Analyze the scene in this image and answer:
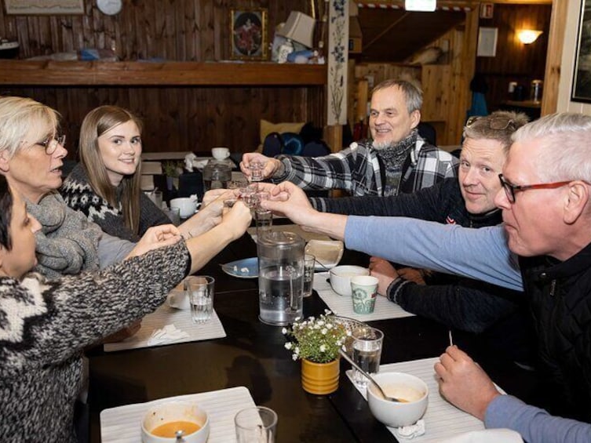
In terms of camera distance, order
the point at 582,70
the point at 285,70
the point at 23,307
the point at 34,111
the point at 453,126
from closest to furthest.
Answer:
the point at 23,307 < the point at 34,111 < the point at 582,70 < the point at 285,70 < the point at 453,126

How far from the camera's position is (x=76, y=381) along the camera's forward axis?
4.28 feet

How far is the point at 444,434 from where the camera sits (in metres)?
1.24

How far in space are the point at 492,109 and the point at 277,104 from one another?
426cm

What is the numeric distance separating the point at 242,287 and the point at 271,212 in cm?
28

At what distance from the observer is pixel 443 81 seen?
9073mm

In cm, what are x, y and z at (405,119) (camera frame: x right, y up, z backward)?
(55, 51, -299)

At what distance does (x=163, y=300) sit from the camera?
130cm

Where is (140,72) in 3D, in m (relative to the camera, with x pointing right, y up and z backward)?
(-1.47, 1.41, -5.67)

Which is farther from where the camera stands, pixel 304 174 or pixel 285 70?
pixel 285 70

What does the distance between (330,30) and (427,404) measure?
5.13 meters

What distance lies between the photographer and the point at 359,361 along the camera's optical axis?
1453mm

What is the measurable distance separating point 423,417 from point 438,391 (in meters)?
0.12

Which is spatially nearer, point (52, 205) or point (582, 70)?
point (52, 205)

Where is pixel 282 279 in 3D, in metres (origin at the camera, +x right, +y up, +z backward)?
(-0.04, -0.17, -1.76)

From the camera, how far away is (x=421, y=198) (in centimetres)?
251

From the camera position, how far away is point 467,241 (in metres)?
1.72

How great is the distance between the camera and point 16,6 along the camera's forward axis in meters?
5.99

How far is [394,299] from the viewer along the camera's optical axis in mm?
1906

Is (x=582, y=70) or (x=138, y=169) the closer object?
(x=138, y=169)

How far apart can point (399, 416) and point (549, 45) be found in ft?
11.6

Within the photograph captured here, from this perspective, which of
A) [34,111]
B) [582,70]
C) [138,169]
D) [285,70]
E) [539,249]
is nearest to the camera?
[539,249]

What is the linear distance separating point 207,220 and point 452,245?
100 centimetres
